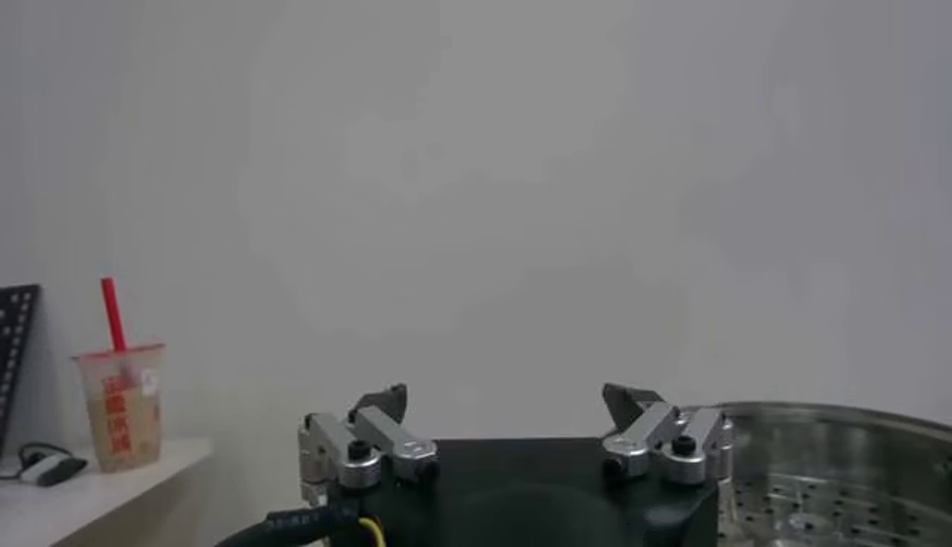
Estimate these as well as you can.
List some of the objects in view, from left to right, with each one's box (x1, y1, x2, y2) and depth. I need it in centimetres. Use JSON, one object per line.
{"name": "black perforated panel", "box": [0, 285, 40, 453], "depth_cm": 69.3}
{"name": "plastic cup", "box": [73, 343, 165, 473], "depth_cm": 55.2}
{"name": "red straw", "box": [101, 278, 126, 352], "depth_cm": 57.5}

